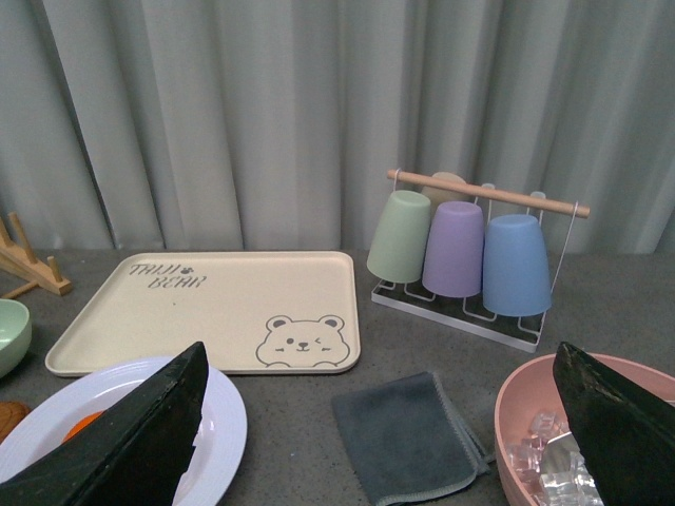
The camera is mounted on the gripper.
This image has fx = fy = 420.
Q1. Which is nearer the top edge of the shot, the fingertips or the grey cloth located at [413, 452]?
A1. The fingertips.

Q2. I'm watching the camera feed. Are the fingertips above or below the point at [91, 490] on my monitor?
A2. Above.

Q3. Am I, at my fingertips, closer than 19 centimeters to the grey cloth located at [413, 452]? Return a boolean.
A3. False

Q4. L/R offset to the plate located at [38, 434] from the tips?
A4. 28.6 centimeters left.

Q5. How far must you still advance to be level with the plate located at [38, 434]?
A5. Around 17.5 centimeters.

